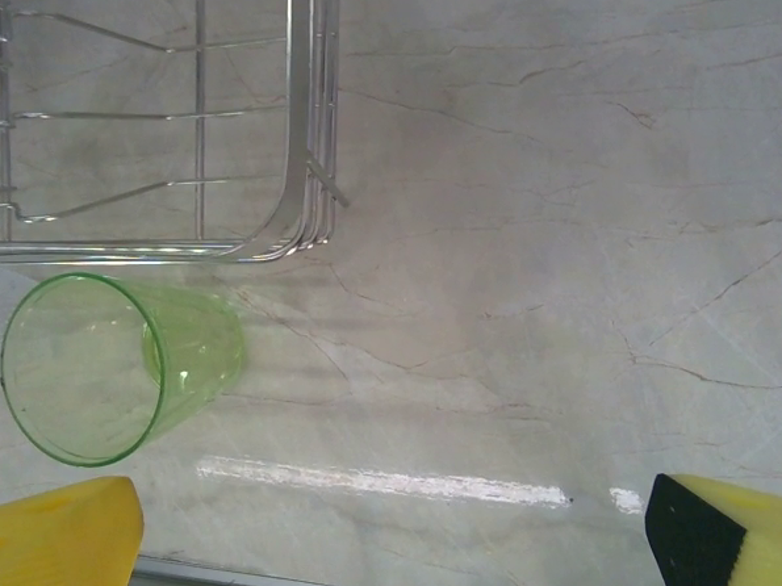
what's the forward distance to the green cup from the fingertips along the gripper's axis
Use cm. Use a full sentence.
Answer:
The gripper's remaining advance to be level with the green cup is 16.9 cm.
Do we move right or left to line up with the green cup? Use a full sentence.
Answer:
To grasp the green cup, the jaws have to slide left.
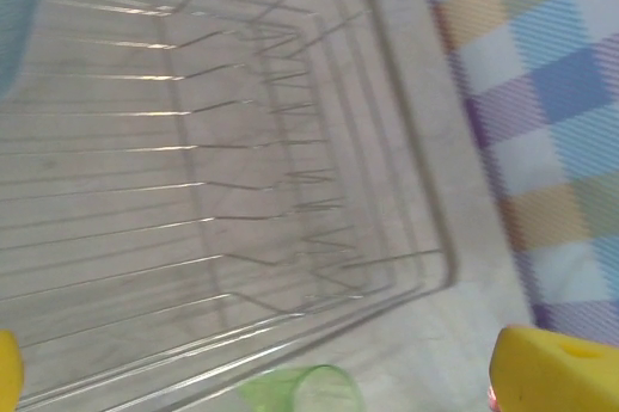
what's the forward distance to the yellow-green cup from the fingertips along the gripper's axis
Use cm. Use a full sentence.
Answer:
The gripper's remaining advance to be level with the yellow-green cup is 15.9 cm.
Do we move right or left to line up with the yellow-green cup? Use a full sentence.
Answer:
To grasp the yellow-green cup, the jaws have to slide right.
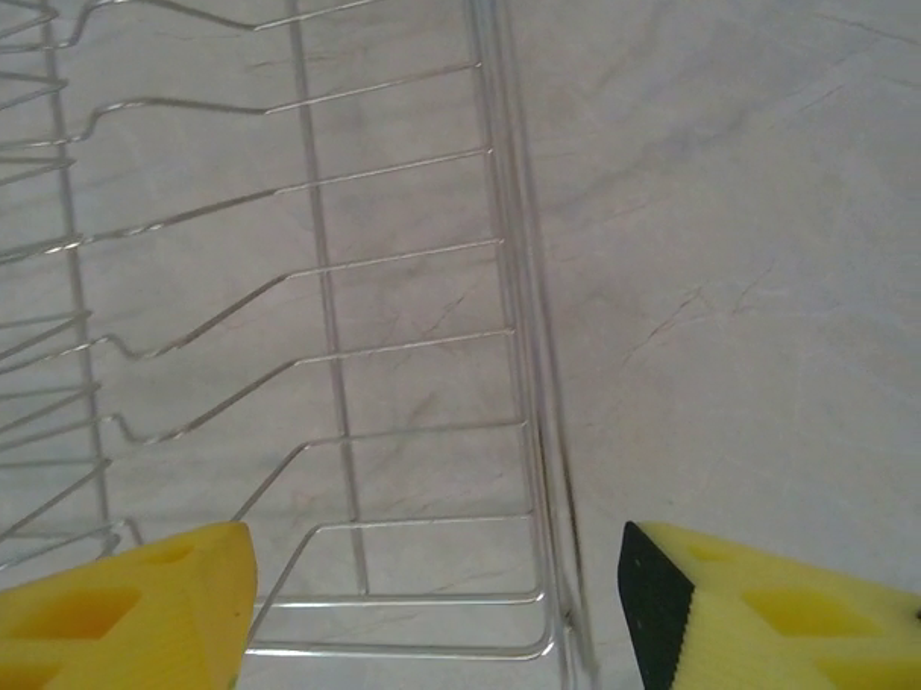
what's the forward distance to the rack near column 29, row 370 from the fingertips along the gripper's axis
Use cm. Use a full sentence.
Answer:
The gripper's remaining advance to be level with the rack is 17.3 cm.
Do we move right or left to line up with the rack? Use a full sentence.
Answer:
To grasp the rack, the jaws have to slide left.
